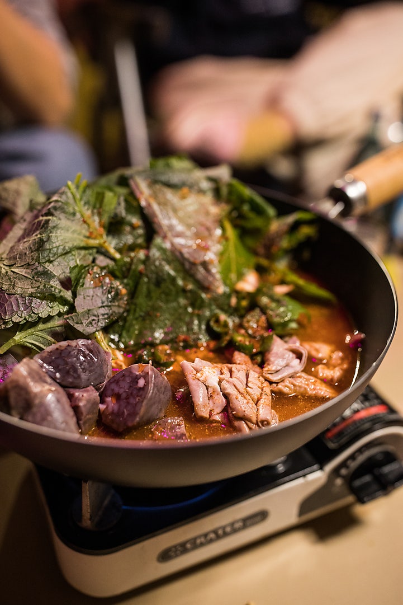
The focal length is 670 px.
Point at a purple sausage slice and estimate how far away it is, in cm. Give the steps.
Position in the image: (38, 398)
Edge pixels: (12, 372), (77, 432)
Apparent size = √((77 − 12)² + (432 − 372)²) = 88 px
True size ≈ 5.0 cm
Distance = focal length × true size / apparent size = 670 × 5.0 / 88 = 38.1 cm
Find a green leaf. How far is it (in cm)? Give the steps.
Position in the image: (169, 306)
Edge pixels: (162, 343), (172, 252)
Apparent size = √((172 − 162)² + (343 − 252)²) = 92 px
True size ≈ 6.9 cm
Distance = focal length × true size / apparent size = 670 × 6.9 / 92 = 50.2 cm
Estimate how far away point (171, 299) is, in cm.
50.8
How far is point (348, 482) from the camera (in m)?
0.48
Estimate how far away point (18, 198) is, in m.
0.52
